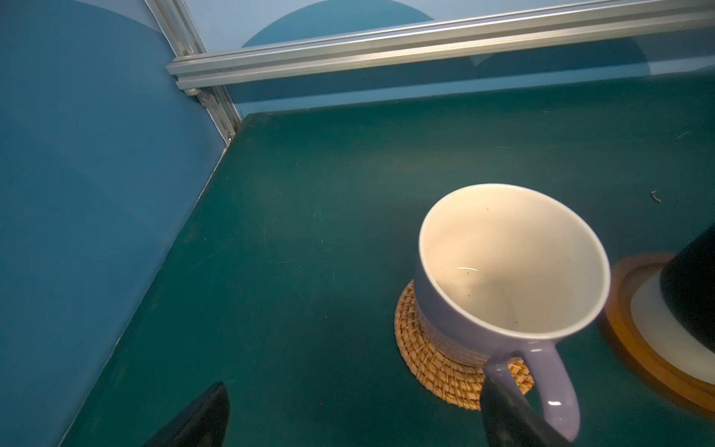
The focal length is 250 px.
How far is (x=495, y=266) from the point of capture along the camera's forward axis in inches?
7.23

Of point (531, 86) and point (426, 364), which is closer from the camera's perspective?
point (426, 364)

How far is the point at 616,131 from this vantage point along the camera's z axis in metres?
0.289

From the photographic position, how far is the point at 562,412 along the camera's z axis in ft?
0.319

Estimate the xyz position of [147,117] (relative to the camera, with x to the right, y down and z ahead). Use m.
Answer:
(-0.252, -0.145, 0.307)

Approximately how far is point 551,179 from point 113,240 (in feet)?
1.489

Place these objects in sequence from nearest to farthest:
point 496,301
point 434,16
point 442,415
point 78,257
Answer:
point 442,415
point 496,301
point 78,257
point 434,16

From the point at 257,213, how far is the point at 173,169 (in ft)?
0.487

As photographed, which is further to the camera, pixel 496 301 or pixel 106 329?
pixel 106 329

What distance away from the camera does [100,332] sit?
0.754ft

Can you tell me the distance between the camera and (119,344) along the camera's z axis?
8.98 inches

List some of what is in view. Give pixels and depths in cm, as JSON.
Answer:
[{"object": "lilac mug", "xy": [511, 271], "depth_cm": 17.4}]

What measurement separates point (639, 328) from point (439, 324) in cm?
15.6

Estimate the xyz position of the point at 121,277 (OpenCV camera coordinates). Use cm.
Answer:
(-23.5, 3.1, 25.4)

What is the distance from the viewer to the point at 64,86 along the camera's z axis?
228 millimetres

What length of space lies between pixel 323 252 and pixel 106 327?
212mm

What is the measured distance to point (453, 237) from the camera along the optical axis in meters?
0.171

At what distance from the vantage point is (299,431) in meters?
0.172
